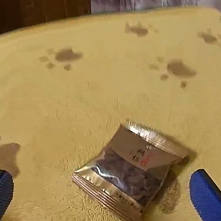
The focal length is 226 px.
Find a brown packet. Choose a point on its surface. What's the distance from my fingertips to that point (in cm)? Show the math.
Where the fingertips would meet: at (99, 168), depth ≈ 13.1 cm
Brown packet: at (131, 170), depth ≈ 16.6 cm
Forward = object depth − fingertip depth = 16.6 − 13.1 = 3.5 cm
Right of the fingertips ≈ 2.4 cm
Down from the fingertips ≈ 1.2 cm
Straight-line distance = √(forward² + right² + down²) = √(3.5² + 2.4² + 1.2²) = 4.4 cm
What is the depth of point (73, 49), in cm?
34.9
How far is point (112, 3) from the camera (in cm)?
130.5
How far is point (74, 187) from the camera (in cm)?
17.8
